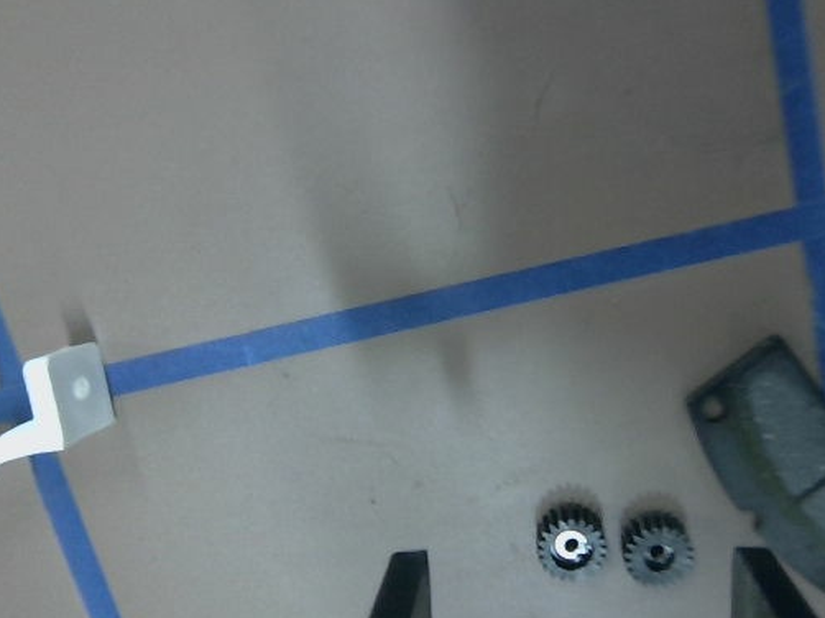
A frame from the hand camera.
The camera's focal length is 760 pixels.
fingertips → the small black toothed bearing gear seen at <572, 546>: 81 millimetres.
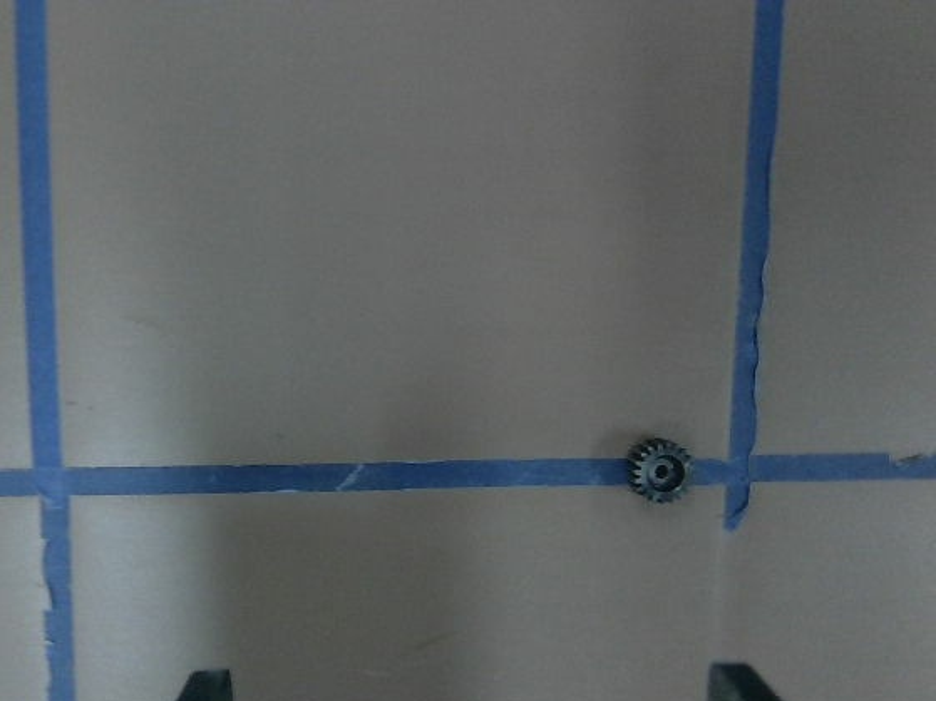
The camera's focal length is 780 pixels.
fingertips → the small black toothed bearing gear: 143 millimetres.
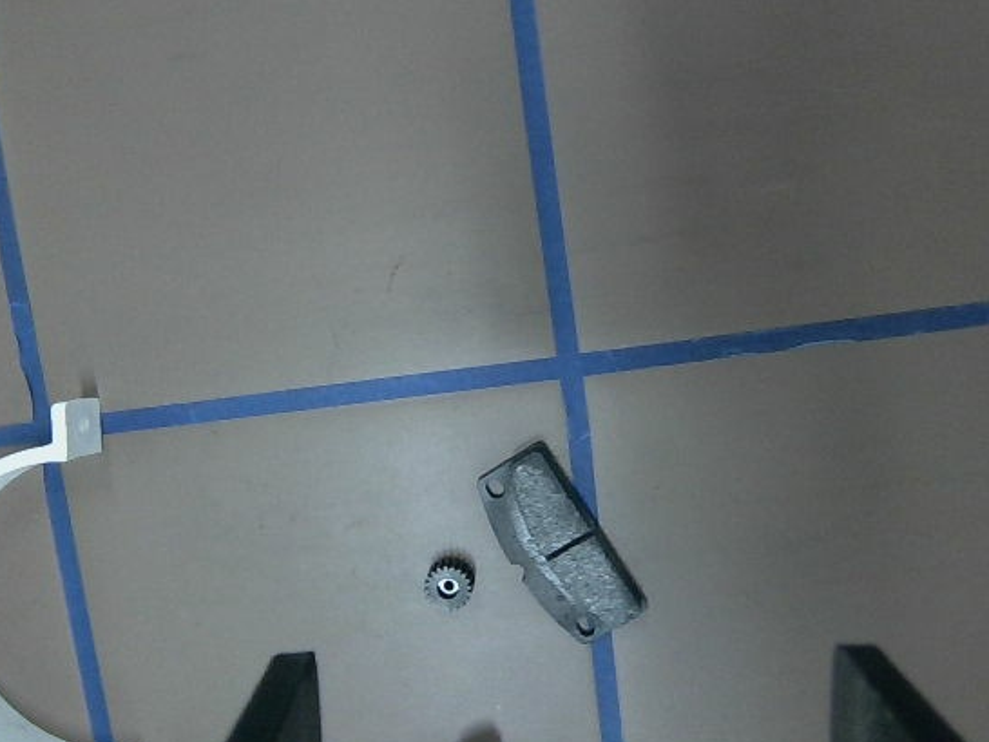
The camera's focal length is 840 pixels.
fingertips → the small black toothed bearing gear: 225 millimetres.
